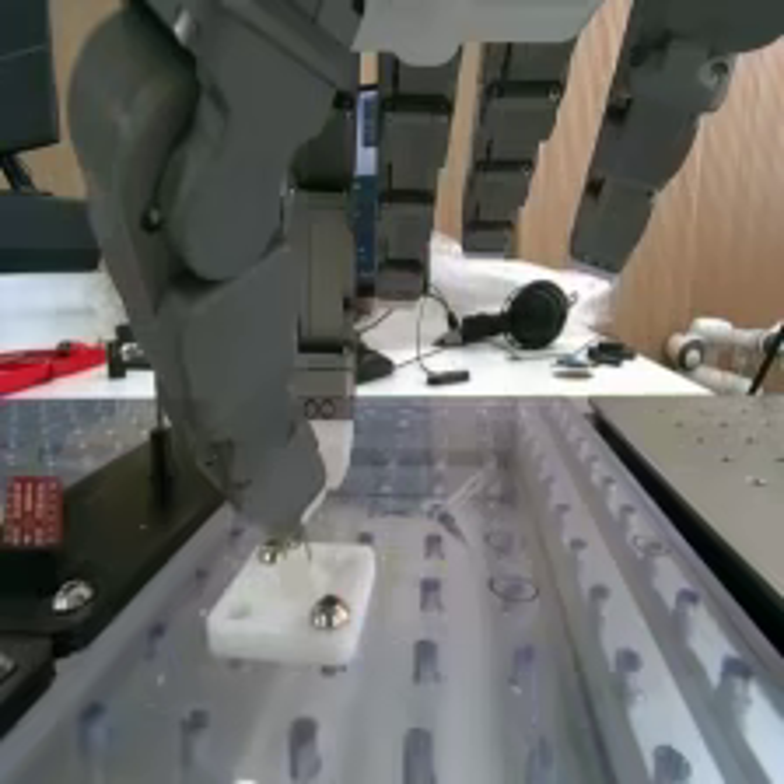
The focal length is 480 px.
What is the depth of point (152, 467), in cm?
21.2
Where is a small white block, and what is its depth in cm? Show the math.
Position in the image: (264, 614)
Edge pixels: (218, 603), (369, 603)
Apparent size = 369 - 218 = 151 px
Physical size ≈ 4.1 cm
Depth = focal length · physical size / apparent size = 480 · 4.1 / 151 = 13.0 cm
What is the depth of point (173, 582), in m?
0.15
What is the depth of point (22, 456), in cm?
27.5
